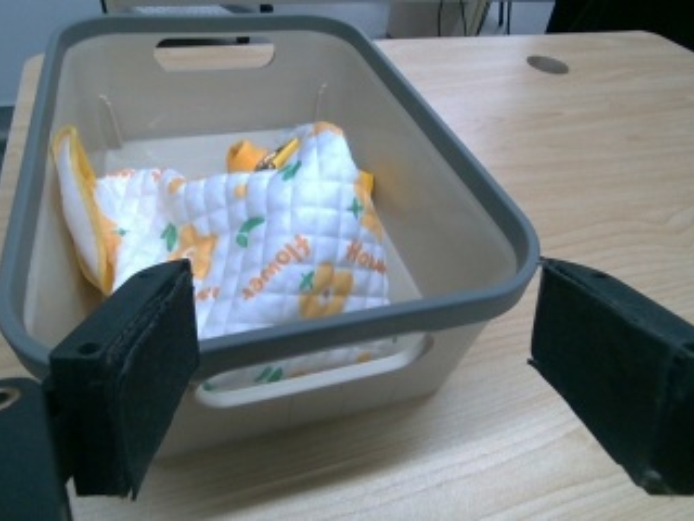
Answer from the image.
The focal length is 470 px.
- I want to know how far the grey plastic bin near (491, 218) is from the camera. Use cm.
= 21.2
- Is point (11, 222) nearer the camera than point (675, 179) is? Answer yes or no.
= Yes
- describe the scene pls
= A beige plastic bin with a darker grey rim sits on a table, with a floral quilted fabric item bunched up inside it. Two black gripper jaws come in from the left and right at the front of the bin. Some cables are visible in the background.
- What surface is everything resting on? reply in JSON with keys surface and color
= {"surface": "wood-grain tabletop", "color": "light tan"}
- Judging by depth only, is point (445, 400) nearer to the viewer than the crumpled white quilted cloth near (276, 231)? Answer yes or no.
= No
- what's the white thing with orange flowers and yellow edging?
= It's a quilted fabric item, printed with flowers, green leaves and the word "flower".
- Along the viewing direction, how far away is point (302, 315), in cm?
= 18.0
